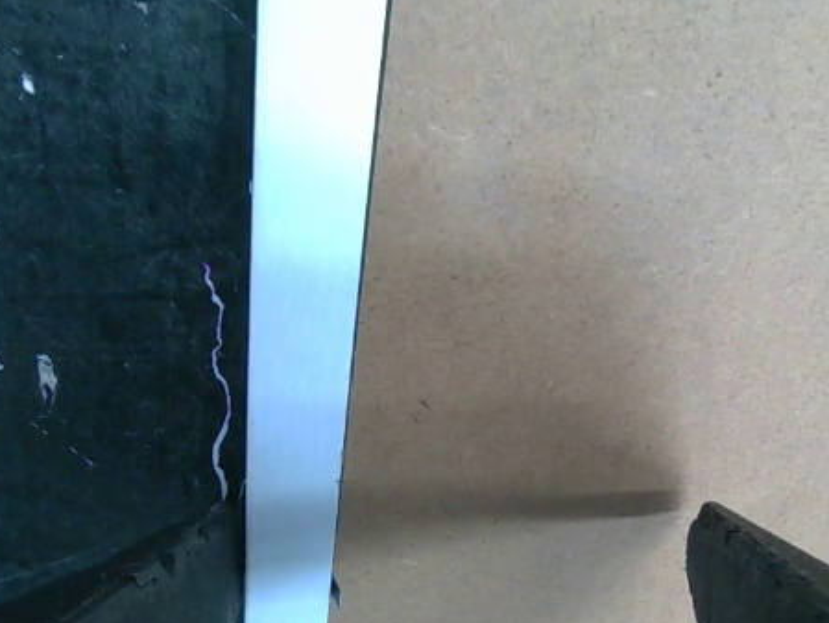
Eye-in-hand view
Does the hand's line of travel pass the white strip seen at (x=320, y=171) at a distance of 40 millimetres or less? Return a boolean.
False

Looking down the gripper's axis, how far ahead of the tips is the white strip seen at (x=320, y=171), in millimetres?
16 millimetres forward.

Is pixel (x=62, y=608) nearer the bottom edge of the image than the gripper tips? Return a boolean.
True.

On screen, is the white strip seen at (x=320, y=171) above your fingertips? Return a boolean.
True.

